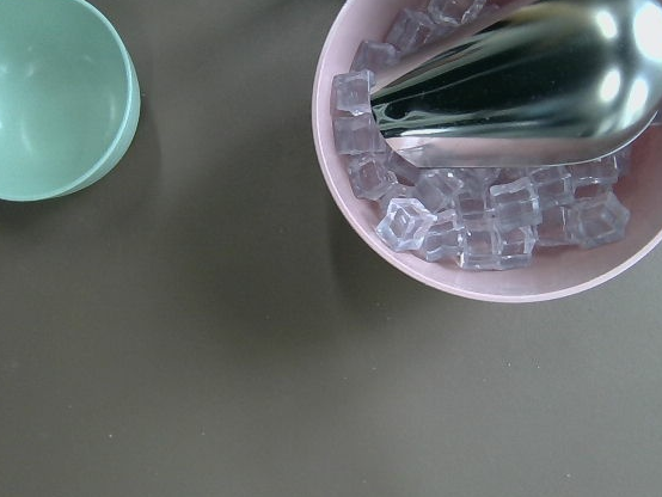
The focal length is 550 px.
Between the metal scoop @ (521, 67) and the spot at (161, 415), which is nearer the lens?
The metal scoop @ (521, 67).

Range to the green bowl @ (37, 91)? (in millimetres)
384 mm.

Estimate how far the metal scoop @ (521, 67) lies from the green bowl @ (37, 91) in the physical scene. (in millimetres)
321 mm.

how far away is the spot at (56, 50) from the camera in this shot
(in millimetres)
375 mm.

